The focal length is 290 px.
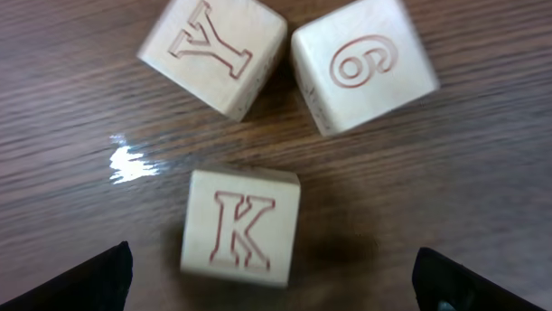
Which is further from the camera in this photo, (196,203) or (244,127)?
(244,127)

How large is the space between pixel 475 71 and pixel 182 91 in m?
0.107

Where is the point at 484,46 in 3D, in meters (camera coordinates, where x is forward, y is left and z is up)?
(0.106, -0.076, 0.039)

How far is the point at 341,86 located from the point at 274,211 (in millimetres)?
38

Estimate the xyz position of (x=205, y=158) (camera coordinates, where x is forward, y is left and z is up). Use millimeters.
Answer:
(109, 26, -1)

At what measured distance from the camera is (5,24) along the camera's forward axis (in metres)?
0.108

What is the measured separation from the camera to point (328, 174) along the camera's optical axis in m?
0.109

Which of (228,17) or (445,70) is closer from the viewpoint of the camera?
(228,17)

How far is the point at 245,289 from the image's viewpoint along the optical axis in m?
0.111

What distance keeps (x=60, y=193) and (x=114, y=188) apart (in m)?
0.021

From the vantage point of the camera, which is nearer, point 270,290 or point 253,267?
point 253,267

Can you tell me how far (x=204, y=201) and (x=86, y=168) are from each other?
0.062m

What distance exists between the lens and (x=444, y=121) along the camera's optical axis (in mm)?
107

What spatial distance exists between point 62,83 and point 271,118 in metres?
0.080

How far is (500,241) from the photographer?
0.108 meters

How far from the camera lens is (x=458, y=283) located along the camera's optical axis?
0.074 metres

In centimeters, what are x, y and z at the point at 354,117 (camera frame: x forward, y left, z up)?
(7.8, -2.1, 1.0)

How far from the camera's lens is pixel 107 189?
11.0 centimetres

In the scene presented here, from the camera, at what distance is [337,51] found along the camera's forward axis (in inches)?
3.04

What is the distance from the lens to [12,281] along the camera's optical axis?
0.112 m

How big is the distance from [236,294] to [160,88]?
83 millimetres
